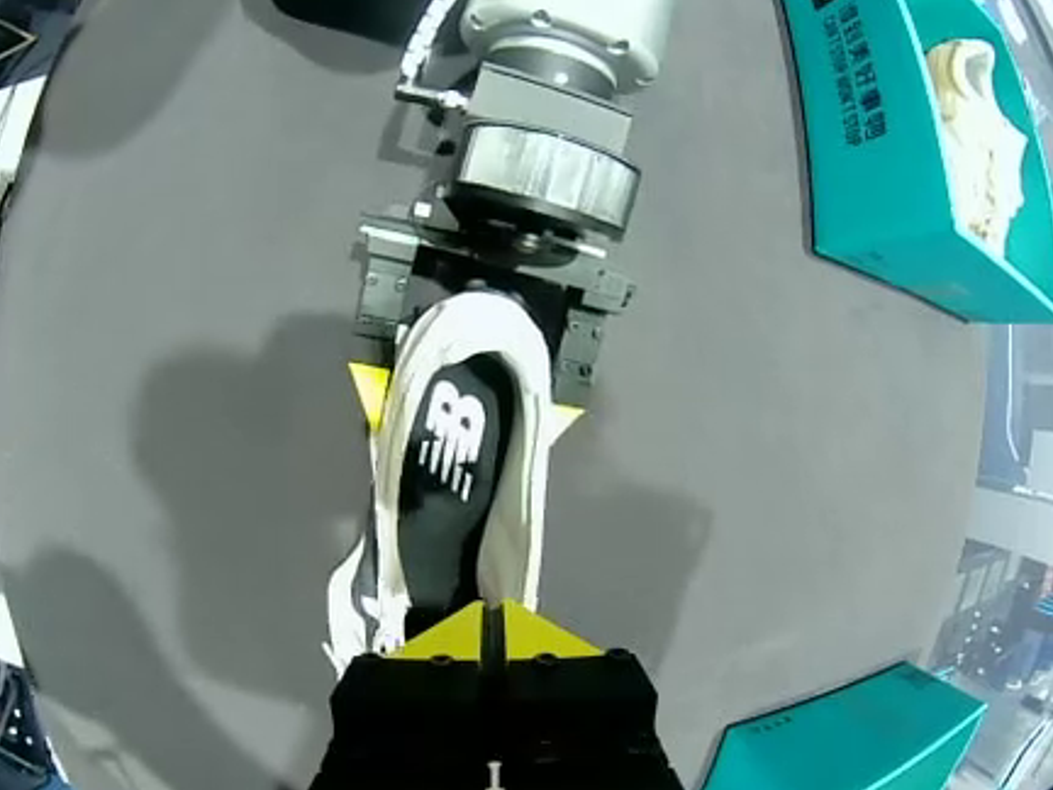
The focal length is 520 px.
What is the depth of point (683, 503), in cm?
33.6
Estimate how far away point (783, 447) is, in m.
0.348
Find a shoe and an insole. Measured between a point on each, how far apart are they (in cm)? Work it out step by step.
Shoe: pixel (452, 537), depth: about 27.4 cm
Insole: pixel (459, 442), depth: about 26.3 cm
Difference in the image plane: about 5.2 cm
Depth difference = 27.4 - 26.3 = 1.1 cm
Straight-line distance = sqrt(difference in the image plane^2 + depth difference^2) = sqrt(5.2^2 + 1.1^2) = 5.3 cm
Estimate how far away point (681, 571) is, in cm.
34.1
